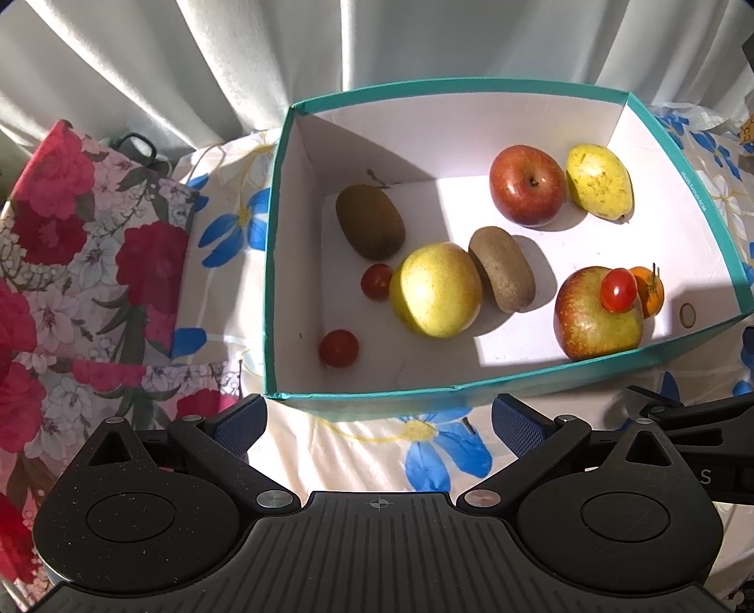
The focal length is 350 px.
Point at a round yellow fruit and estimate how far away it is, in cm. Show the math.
Position in the image: (436, 289)
Edge pixels: (406, 257), (470, 325)
Apparent size = sqrt((470 - 406)^2 + (325 - 257)^2) = 93 px
Physical size: about 6.0 cm
Distance from the camera = focal length * physical size / apparent size = 350 * 6.0 / 93 = 22.6 cm
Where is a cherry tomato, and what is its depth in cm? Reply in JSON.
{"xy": [618, 290], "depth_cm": 17.3}
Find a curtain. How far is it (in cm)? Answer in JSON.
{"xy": [189, 57], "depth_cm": 26.5}
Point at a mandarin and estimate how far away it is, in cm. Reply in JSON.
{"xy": [651, 290], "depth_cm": 20.5}
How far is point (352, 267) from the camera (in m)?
0.28
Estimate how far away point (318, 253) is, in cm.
27.9
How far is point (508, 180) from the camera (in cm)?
24.3
